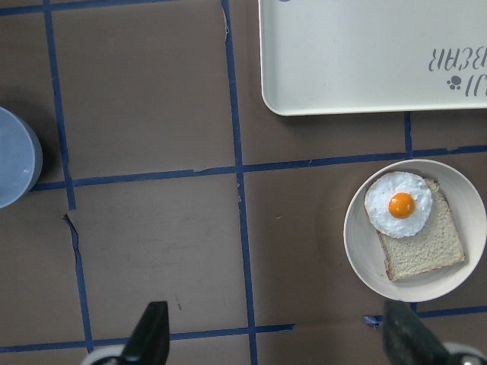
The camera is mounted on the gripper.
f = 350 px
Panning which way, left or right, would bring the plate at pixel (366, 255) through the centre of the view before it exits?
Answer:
right
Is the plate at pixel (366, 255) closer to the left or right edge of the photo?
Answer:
right
